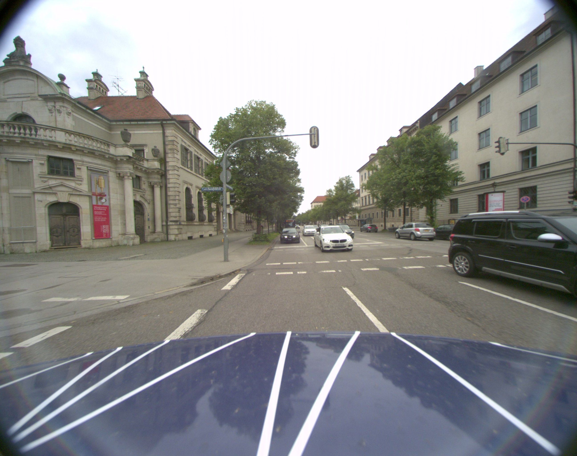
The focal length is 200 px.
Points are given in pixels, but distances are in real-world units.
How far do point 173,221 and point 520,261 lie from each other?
77.3 feet

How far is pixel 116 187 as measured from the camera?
53.9ft

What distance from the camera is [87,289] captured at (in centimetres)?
602

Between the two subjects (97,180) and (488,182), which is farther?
(488,182)

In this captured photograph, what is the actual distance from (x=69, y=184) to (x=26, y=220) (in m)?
3.21

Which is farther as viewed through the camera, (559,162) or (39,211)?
(559,162)

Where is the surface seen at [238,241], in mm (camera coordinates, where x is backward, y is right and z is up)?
(-21518, -5487, -1191)

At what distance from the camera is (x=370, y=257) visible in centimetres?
936

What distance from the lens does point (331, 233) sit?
43.4 ft

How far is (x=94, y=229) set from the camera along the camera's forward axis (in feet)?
48.9

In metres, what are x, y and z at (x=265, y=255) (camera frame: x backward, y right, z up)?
(-12.69, -1.52, -1.55)

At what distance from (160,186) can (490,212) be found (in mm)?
33694

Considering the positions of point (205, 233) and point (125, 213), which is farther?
point (205, 233)

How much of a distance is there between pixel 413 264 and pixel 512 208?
85.4 feet

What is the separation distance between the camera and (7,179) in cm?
1260

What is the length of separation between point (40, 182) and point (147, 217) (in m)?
7.42

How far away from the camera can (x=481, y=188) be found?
26694 mm

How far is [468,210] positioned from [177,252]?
36.5 meters

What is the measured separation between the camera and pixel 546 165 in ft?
65.1

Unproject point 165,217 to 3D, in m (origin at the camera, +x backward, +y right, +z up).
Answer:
(-20.92, -12.81, 1.33)

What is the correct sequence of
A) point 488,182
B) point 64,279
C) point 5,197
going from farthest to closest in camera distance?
point 488,182, point 5,197, point 64,279

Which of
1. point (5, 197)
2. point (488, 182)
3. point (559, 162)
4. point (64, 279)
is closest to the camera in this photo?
point (64, 279)

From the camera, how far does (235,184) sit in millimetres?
18355
